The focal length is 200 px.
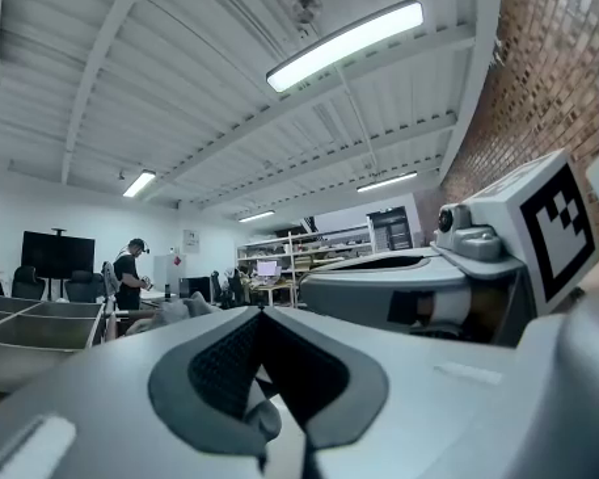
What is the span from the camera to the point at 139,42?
2.664 ft

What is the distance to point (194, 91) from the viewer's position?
1510mm

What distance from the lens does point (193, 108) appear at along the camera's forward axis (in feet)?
5.624

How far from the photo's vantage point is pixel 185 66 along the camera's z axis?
3.968 ft

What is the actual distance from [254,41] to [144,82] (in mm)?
1172

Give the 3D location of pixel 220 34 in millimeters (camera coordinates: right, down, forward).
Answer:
(-556, -1667, 1021)

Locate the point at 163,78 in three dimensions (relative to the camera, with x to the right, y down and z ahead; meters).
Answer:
(-1.260, -1.563, 1.235)

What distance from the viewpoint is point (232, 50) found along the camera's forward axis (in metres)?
1.197

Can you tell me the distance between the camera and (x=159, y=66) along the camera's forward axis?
1102 mm

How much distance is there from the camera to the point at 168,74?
1217 mm

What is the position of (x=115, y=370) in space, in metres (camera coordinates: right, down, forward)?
(-0.052, 0.043, 0.039)

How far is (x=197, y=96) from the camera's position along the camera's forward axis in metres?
1.585

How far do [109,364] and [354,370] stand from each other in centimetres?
7.8

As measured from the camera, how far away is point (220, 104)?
5.848 feet
